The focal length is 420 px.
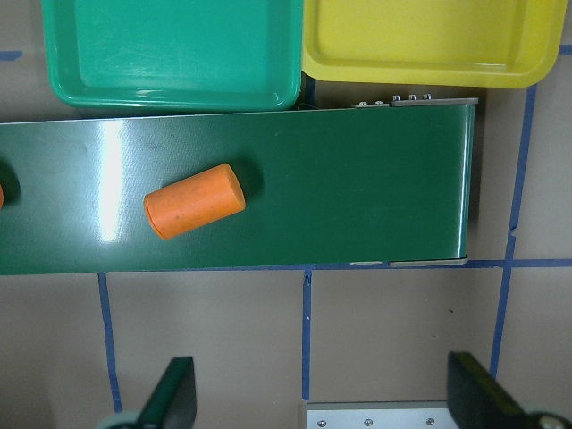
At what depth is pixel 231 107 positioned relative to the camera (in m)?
0.42

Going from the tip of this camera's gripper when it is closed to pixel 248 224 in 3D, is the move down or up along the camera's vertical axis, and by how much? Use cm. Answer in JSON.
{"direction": "up", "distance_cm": 4.8}

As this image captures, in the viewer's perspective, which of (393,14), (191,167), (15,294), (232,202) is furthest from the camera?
(15,294)

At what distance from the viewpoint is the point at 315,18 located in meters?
0.42

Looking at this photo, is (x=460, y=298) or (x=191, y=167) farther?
(x=460, y=298)

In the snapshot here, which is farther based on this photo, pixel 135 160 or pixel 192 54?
pixel 192 54

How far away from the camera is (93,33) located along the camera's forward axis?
42.2 centimetres

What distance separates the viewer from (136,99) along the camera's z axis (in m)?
0.42

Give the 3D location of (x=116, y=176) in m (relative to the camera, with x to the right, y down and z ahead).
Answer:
(-0.162, -0.036, 0.394)

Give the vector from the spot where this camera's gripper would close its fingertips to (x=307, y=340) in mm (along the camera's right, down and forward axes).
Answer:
(13, 98, 354)

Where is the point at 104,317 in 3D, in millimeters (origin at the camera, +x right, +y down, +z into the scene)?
(-223, 125, 505)

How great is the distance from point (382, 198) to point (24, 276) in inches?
16.61

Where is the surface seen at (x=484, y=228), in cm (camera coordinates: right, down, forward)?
(22.7, 1.6, 48.0)

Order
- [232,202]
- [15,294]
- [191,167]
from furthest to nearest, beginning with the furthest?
[15,294] → [191,167] → [232,202]

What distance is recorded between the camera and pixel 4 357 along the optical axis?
51.9cm

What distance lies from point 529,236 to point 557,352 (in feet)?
0.54

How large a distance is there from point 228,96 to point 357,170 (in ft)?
0.51

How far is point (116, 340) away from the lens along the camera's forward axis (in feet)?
1.68

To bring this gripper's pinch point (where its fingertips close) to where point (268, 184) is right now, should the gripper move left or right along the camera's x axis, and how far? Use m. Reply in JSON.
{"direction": "left", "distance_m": 0.030}

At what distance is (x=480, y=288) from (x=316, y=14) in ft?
1.19

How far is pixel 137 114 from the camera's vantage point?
43.8cm

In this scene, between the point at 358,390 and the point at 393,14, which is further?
the point at 358,390

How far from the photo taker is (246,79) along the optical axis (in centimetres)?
43.3

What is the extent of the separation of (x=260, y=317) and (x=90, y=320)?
0.678 ft

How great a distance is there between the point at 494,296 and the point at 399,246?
0.596 feet

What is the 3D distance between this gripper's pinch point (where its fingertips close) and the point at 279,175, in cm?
25.3

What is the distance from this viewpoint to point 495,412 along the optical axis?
111 millimetres
